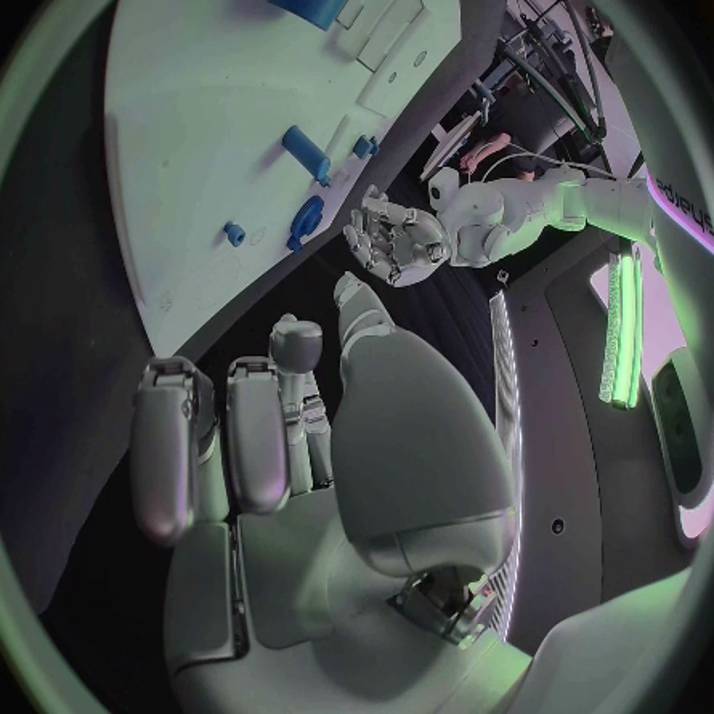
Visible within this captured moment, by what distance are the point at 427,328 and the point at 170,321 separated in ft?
4.556

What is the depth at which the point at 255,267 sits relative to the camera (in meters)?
0.264

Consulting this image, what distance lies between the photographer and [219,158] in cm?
9.4

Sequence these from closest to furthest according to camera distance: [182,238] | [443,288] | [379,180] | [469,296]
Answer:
[182,238] < [379,180] < [443,288] < [469,296]

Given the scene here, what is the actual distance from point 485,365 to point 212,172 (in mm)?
2280

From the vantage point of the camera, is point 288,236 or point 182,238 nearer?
point 182,238

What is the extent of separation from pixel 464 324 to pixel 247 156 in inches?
78.89

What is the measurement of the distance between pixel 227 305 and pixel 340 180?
232 millimetres

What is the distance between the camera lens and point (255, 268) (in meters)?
0.268

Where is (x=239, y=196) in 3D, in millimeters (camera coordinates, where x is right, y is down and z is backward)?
(-92, -103, -138)

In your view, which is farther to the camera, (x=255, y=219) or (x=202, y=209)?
(x=255, y=219)

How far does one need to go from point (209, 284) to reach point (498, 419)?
7.506 feet

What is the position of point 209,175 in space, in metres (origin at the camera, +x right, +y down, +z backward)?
(-0.090, -0.091, -0.097)

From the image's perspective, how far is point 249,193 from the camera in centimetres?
14.5

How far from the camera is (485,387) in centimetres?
179.7

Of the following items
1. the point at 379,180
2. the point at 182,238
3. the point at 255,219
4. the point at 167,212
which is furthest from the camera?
the point at 379,180

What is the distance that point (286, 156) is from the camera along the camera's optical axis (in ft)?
0.491

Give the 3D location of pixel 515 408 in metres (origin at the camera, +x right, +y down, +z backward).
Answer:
(1.596, 0.404, -1.809)

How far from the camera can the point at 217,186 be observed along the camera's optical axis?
0.110m

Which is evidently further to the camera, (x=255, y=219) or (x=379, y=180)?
(x=379, y=180)

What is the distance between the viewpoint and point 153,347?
0.474 ft

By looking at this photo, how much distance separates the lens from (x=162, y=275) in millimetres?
111

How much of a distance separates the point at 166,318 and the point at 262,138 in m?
0.143
